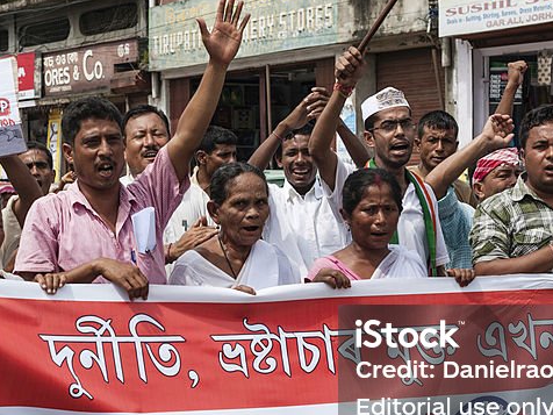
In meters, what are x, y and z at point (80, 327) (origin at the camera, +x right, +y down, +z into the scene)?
(-0.63, 0.38, 3.77)

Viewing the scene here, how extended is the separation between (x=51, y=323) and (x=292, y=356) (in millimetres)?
843

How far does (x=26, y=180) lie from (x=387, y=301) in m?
1.83

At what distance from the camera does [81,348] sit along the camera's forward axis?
3749mm

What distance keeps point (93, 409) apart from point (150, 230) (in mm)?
714

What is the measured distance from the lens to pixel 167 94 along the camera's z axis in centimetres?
2108

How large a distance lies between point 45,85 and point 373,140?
19.0 metres

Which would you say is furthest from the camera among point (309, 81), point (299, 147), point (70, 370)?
point (309, 81)

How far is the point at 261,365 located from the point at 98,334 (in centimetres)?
58

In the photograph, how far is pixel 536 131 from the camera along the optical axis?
472 centimetres

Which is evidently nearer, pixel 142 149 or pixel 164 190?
pixel 164 190

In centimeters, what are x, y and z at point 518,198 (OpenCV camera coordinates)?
(94, -4, 466)

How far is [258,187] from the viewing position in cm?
434

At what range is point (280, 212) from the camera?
5.64m

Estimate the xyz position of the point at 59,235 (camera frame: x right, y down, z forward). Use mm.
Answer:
(-750, 96, 4086)

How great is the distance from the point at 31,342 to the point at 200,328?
0.58 m

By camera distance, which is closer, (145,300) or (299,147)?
(145,300)

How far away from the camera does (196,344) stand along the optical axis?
3.93m

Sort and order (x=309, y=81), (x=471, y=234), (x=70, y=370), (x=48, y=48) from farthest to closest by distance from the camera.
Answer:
(x=48, y=48), (x=309, y=81), (x=471, y=234), (x=70, y=370)

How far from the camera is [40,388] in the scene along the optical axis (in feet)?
12.0

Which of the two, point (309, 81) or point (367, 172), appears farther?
point (309, 81)

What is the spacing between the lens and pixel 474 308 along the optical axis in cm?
438

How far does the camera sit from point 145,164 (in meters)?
5.54
